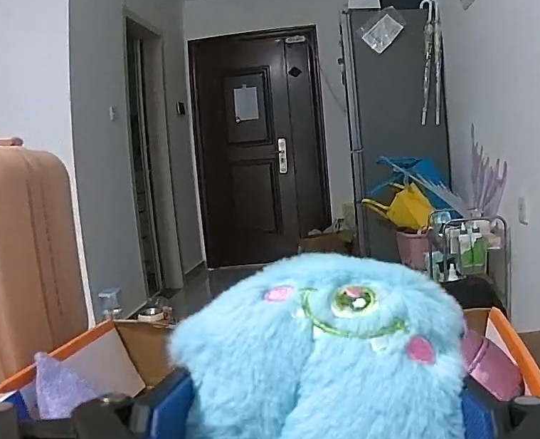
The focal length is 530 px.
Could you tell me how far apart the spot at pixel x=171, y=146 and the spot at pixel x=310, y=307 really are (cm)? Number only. 412
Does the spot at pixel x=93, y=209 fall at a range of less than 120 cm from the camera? no
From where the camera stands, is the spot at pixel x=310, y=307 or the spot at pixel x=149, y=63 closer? spot at pixel x=310, y=307
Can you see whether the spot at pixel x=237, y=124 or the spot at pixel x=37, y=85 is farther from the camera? spot at pixel x=237, y=124
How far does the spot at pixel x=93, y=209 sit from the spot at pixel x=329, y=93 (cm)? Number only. 252
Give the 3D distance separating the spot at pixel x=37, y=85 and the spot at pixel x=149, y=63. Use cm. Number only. 149
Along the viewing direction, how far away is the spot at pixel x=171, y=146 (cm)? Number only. 413
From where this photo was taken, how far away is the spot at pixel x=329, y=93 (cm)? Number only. 459
